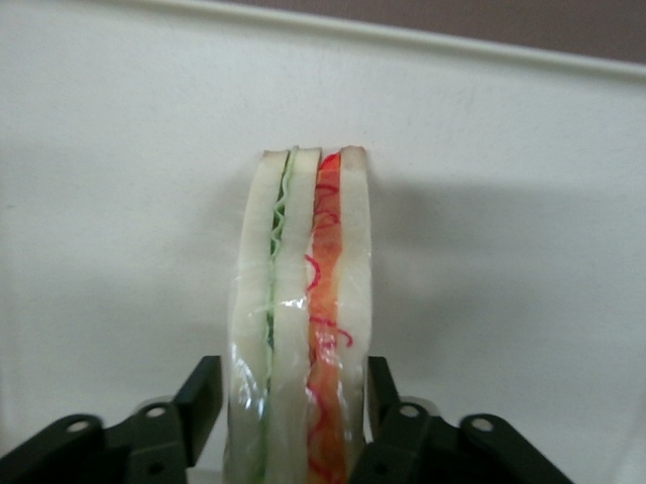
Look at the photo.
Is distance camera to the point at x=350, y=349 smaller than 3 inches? No
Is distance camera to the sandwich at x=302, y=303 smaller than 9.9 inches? Yes
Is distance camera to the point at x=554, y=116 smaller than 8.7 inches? Yes
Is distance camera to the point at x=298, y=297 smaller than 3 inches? No
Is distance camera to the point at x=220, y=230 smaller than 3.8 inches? No
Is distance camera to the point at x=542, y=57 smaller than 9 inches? Yes
